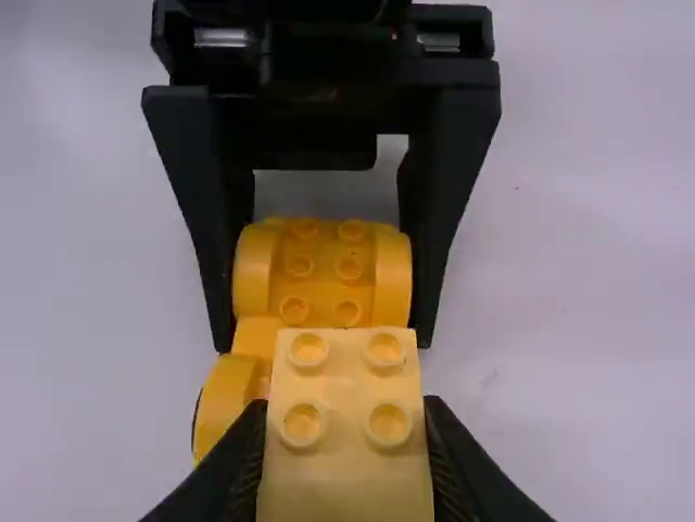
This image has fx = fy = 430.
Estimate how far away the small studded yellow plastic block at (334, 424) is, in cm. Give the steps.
Physical span ≈ 3.1 cm
Edge pixels: (267, 424), (424, 424)
Apparent span = 424 − 267 = 157 px
Distance from the camera = focal length × physical span / apparent span = 430 × 3.1 / 157 = 8.5 cm
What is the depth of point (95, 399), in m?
0.137
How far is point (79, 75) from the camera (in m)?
0.234
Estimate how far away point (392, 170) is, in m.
0.204
